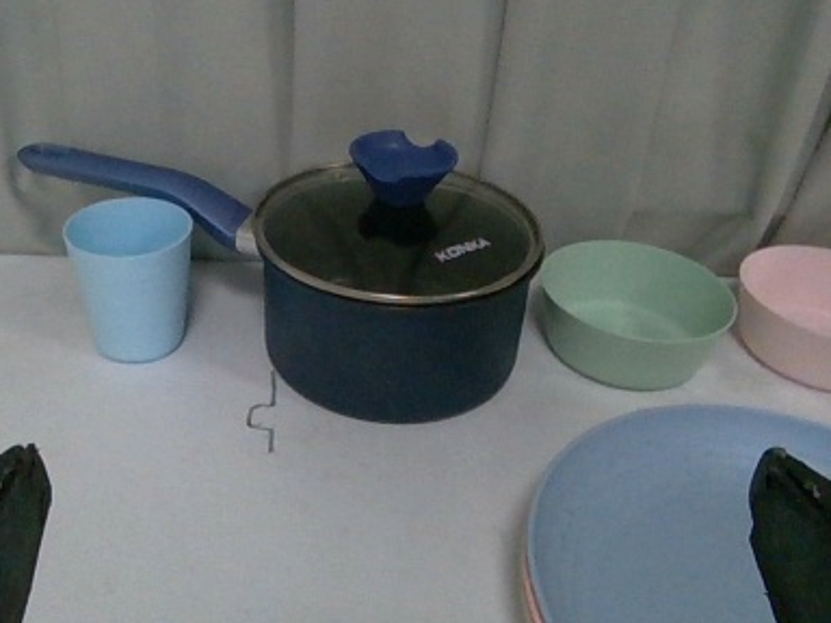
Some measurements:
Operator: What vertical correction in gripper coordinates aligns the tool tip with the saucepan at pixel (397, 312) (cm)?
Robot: Shift 17.4 centimeters down.
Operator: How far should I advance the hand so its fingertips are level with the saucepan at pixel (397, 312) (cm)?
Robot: I'd say 30.3 centimeters.
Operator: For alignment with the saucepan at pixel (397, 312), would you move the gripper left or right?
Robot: I'm going with right.
